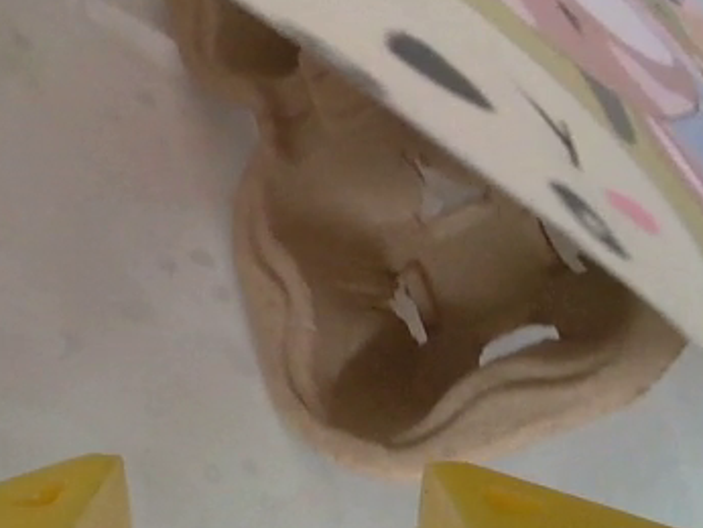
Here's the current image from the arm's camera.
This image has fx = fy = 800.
[request] distance from camera to the point at (x=411, y=340)?
A) 8 centimetres B) 16 centimetres C) 33 centimetres
[reply] B) 16 centimetres
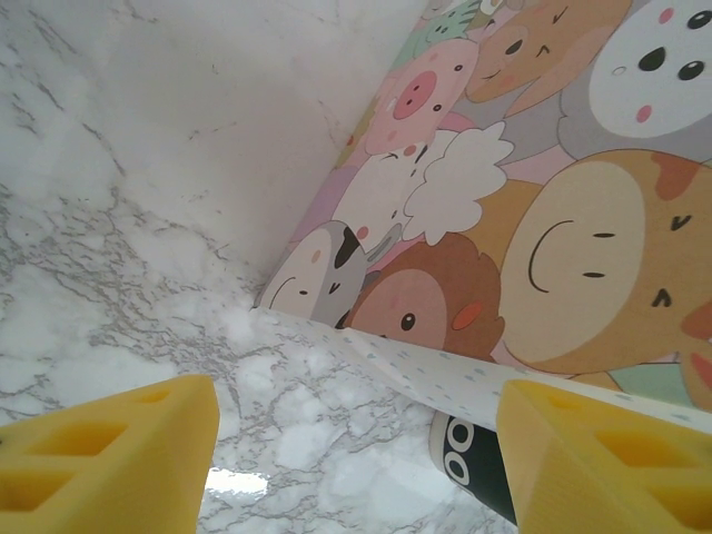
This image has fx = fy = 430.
[request] distance from camera to the point at (x=541, y=287)?
A) 16 centimetres B) 24 centimetres C) 10 centimetres
[reply] C) 10 centimetres
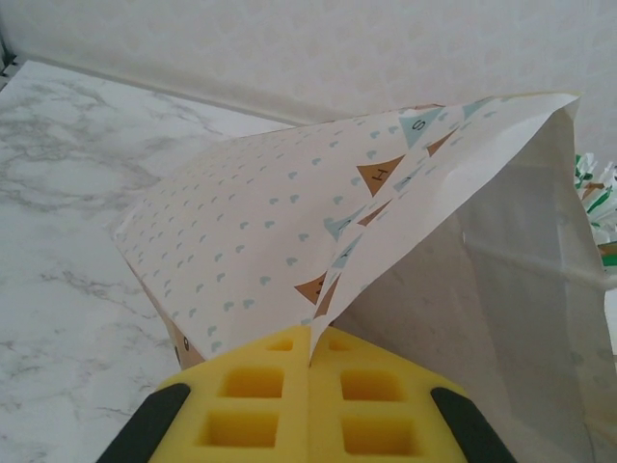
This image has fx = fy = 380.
[request] distance from camera to the point at (x=279, y=435)?
A) 5 centimetres B) 11 centimetres
[reply] A) 5 centimetres
